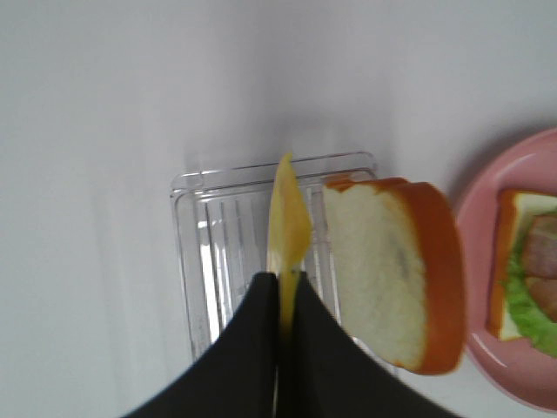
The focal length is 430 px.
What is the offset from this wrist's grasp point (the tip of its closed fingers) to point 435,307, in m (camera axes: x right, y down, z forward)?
(0.071, 0.021, 0.072)

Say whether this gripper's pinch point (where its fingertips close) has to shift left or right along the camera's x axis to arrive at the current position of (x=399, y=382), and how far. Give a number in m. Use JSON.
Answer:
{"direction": "right", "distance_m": 0.019}

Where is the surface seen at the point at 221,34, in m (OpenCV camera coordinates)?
(-0.040, -0.112, 0.311)

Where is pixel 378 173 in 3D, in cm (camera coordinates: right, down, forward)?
(7.7, -1.2, 32.7)

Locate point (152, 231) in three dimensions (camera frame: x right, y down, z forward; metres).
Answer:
(-0.091, 0.030, 0.315)

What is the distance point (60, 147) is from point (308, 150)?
178 mm

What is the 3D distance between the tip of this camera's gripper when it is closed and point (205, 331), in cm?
22.0

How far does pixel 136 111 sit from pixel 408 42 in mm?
207

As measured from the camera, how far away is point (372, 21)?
0.319m

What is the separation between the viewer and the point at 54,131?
1.006ft

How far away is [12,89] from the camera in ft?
0.994

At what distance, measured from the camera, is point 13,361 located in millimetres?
310

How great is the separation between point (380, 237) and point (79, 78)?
23.4 centimetres

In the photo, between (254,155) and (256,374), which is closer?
(256,374)

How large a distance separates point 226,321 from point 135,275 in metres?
0.075

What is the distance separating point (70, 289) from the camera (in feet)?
1.024

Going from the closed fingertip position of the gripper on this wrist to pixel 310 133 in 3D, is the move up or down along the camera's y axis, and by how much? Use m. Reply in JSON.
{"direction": "up", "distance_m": 0.074}

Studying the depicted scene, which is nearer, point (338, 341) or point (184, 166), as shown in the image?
point (338, 341)

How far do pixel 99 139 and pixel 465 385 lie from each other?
1.090 ft

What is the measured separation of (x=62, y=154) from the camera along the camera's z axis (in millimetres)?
308

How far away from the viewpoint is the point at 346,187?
0.270m

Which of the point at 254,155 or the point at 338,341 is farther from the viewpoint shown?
the point at 254,155

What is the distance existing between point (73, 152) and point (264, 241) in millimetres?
151

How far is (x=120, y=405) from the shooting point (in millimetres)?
317

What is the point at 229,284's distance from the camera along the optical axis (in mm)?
322
